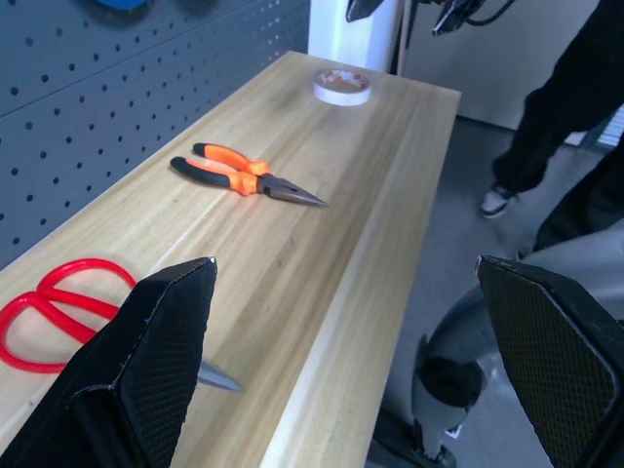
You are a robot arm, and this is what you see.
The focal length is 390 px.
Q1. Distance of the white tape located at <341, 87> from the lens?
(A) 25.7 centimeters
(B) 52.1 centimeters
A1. (B) 52.1 centimeters

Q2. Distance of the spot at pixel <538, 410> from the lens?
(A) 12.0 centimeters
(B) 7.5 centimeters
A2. (B) 7.5 centimeters

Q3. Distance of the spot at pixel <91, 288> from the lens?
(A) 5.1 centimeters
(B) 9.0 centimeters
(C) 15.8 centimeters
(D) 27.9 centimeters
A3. (D) 27.9 centimeters

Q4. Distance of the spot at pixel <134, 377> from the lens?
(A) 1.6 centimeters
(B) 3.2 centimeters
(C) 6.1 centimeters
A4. (C) 6.1 centimeters

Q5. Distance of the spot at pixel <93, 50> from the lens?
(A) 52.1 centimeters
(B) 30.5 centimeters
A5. (B) 30.5 centimeters

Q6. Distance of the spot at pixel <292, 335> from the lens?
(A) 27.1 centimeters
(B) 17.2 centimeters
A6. (A) 27.1 centimeters

